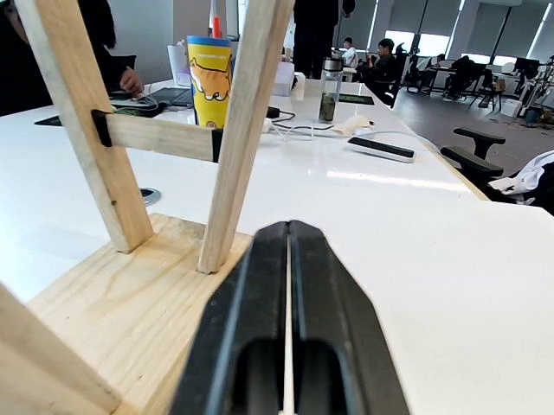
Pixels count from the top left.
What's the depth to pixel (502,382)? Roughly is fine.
approx. 7 inches
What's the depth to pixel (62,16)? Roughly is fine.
approx. 6 inches
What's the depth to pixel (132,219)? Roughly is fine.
approx. 10 inches
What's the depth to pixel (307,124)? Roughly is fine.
approx. 31 inches
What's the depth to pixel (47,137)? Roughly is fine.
approx. 22 inches
